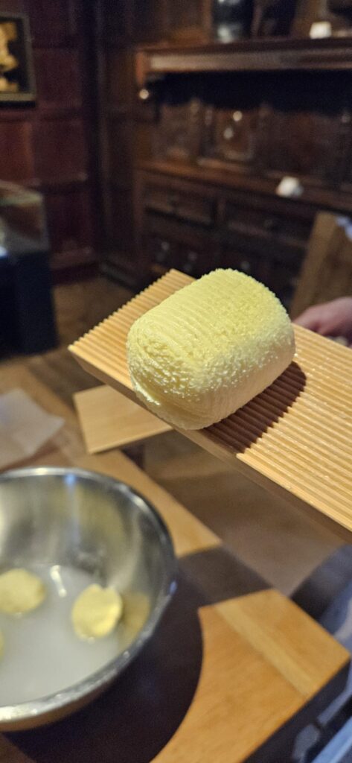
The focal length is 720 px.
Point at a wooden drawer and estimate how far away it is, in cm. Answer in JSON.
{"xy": [267, 228], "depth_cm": 304.8}
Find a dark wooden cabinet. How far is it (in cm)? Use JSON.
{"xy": [219, 229], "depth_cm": 330.6}
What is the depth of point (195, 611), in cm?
138.9
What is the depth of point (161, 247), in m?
3.760
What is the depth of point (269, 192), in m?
2.984
